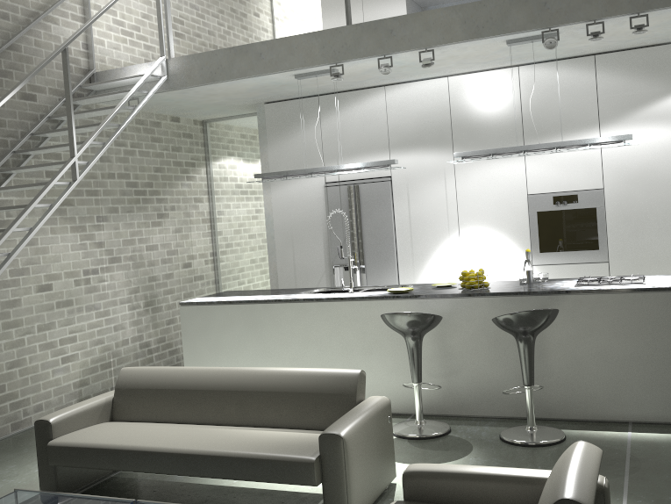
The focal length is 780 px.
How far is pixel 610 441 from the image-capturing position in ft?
17.7

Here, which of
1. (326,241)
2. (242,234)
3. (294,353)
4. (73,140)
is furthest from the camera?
(242,234)

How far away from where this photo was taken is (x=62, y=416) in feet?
16.0

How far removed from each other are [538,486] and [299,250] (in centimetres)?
571

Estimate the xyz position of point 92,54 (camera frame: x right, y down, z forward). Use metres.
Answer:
(-2.45, -2.00, 7.70)

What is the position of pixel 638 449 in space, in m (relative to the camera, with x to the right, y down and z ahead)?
(1.96, 1.28, 5.18)

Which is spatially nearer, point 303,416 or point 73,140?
point 303,416

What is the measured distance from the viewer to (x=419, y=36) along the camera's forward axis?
652cm

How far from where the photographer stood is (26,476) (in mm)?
5399

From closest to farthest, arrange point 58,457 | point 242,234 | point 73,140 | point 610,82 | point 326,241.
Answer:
point 58,457, point 73,140, point 610,82, point 326,241, point 242,234

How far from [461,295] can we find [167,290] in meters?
3.99

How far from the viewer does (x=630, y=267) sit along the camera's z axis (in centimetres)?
747

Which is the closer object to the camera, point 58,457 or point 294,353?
point 58,457

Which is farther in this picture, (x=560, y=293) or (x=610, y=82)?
(x=610, y=82)

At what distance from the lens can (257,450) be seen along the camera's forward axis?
4235 mm

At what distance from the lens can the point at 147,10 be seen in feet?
28.8

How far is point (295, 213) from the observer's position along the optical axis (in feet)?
28.5

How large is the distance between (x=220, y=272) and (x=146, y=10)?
329cm

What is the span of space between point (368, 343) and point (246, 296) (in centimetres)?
137

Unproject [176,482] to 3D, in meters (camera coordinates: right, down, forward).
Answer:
(-1.04, 1.51, 5.07)

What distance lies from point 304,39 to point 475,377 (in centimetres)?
326

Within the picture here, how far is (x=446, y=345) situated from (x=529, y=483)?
301 centimetres

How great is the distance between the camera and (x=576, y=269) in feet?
25.1
